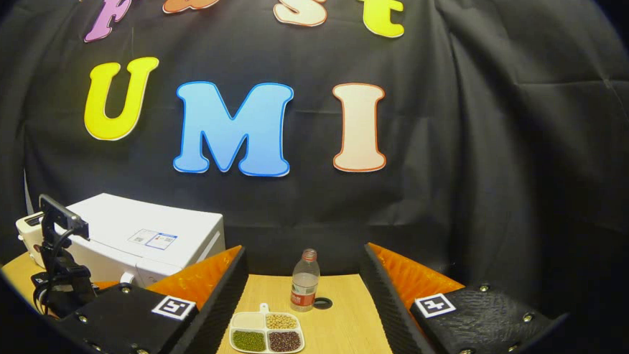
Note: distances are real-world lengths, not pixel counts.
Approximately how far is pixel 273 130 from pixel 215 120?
16.9 cm

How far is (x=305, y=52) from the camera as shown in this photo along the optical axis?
23.42 inches

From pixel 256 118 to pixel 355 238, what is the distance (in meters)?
0.499

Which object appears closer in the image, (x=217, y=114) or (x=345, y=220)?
(x=217, y=114)

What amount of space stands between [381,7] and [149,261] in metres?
1.073

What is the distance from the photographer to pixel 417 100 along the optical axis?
2.183ft

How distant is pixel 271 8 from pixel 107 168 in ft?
2.653

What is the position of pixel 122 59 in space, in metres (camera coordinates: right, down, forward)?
(-0.625, -0.409, 0.446)

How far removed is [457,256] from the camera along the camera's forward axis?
0.621 meters

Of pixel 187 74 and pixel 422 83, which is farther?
pixel 422 83

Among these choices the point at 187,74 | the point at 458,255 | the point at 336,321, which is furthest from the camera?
the point at 458,255

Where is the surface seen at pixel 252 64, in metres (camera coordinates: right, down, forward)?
(-0.178, -0.364, 0.572)

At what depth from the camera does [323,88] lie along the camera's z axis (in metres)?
0.625

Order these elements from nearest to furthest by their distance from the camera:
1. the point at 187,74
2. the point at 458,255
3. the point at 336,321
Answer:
the point at 336,321 < the point at 187,74 < the point at 458,255

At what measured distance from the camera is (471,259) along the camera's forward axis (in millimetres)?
565

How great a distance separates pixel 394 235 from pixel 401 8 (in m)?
0.960

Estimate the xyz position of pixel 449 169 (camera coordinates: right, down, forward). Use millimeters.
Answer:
(439, -14, 657)

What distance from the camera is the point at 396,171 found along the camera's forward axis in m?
0.687

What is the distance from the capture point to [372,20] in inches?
24.10

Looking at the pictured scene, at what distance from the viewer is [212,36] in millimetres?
523

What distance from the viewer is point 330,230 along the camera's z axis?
0.675m

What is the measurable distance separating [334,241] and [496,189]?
0.527 m
